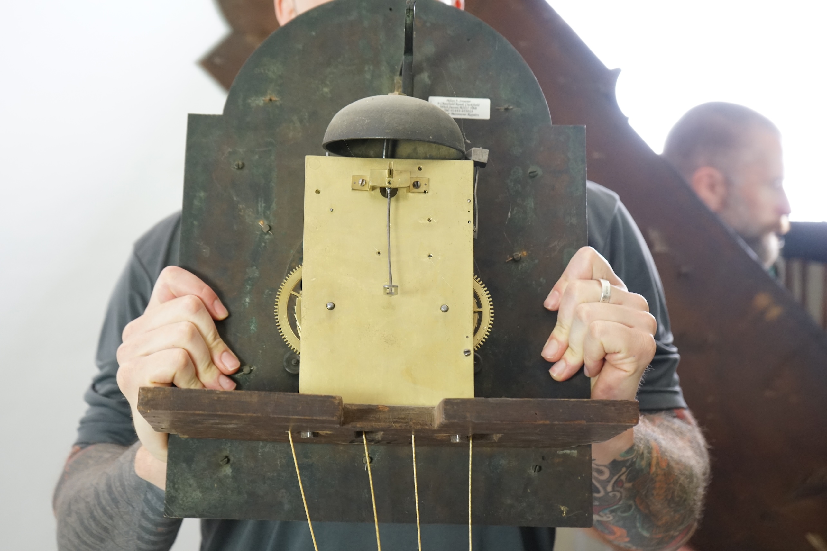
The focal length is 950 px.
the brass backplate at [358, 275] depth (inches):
26
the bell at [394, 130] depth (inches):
26
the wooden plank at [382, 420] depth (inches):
25
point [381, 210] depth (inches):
27
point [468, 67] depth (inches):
31
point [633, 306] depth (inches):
28
